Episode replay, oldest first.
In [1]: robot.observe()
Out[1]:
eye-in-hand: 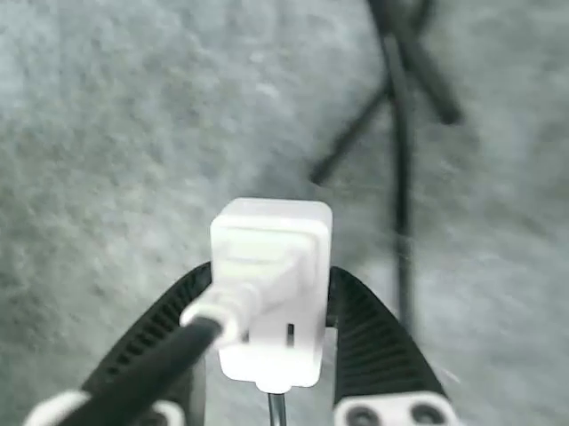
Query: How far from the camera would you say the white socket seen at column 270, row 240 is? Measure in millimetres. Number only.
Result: 104
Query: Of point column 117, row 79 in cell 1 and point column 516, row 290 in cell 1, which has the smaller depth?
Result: point column 117, row 79 in cell 1
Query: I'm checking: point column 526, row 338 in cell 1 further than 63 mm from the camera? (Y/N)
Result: Y.
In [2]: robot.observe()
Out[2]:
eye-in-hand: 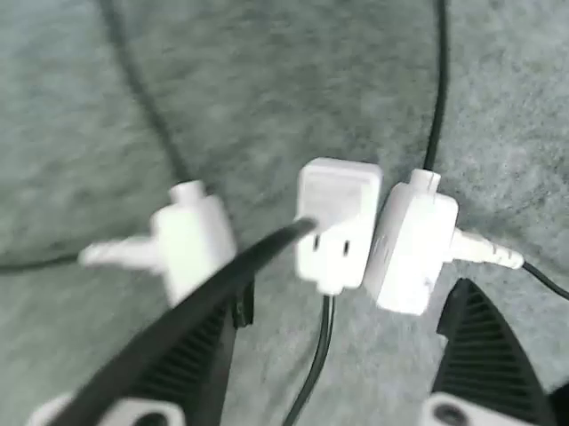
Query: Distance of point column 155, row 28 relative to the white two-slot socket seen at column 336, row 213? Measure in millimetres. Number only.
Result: 100
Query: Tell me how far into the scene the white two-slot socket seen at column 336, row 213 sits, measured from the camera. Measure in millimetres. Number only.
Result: 145
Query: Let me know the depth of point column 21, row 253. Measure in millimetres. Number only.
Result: 180
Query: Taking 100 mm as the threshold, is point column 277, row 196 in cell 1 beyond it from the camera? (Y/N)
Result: Y.
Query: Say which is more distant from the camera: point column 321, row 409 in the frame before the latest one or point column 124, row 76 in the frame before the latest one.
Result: point column 321, row 409 in the frame before the latest one
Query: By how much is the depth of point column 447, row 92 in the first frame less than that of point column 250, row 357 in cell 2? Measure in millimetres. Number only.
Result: 83
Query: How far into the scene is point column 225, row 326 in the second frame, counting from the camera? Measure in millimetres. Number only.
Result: 102
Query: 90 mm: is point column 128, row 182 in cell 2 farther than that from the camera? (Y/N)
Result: Y.
